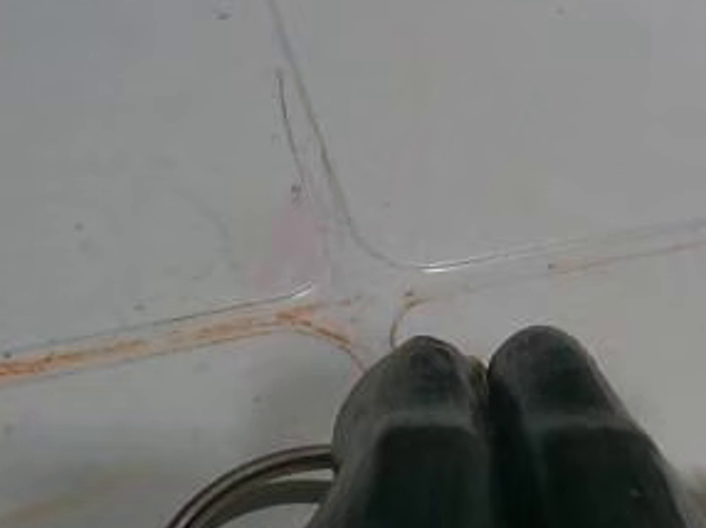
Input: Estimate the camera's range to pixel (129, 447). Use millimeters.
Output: 114 millimeters
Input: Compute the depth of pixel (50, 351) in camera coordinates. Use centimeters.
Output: 12.3 centimeters
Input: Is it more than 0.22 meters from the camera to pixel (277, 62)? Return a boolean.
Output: false
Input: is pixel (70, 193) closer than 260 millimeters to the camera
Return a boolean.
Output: true
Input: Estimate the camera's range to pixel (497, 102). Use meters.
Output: 0.172 meters
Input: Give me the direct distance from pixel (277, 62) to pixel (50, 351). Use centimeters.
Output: 6.9 centimeters
